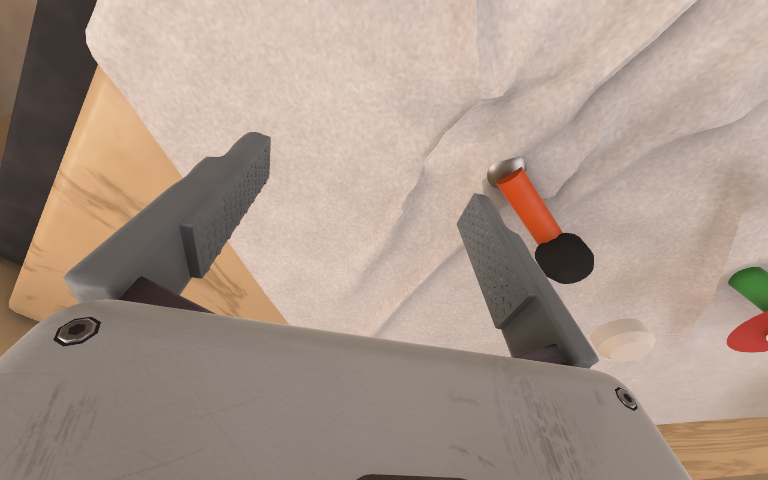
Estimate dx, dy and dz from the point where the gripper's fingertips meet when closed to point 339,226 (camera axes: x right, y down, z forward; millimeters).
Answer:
(-39, 15, 126)

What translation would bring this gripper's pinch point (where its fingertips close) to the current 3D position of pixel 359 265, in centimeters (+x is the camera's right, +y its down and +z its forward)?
(-2.1, 5.5, 14.5)

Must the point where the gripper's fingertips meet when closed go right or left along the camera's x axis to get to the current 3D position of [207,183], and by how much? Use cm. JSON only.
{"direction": "left", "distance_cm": 5.1}

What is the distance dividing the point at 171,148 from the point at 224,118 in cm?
5.8

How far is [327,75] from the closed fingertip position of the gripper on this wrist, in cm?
10.3

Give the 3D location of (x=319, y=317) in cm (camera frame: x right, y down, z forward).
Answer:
(-8.5, 10.3, 36.2)

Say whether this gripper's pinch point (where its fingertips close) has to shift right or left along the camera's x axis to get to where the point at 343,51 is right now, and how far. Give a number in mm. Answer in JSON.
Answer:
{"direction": "left", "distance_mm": 22}

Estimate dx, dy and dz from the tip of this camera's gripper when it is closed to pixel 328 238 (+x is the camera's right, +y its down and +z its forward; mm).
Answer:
(-52, 27, 136)

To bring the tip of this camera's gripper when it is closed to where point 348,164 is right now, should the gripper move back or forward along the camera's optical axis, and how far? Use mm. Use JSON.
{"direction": "forward", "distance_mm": 86}

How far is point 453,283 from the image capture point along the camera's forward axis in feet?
1.019

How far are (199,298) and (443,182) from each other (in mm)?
334

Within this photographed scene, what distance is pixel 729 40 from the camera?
0.549 ft

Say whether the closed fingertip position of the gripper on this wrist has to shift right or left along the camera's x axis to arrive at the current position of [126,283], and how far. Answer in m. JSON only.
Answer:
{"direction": "left", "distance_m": 0.049}

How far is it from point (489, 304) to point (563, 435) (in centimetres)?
6.9

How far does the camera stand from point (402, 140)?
0.215m

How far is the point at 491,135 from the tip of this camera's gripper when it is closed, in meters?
0.106

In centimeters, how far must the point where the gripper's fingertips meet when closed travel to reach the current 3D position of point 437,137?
9.7

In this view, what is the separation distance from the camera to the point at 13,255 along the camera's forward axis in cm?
40.4

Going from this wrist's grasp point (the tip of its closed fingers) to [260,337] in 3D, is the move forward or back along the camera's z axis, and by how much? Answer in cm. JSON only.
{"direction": "back", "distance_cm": 10.0}

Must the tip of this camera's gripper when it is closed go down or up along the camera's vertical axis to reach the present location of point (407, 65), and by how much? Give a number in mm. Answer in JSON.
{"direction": "up", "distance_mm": 89}
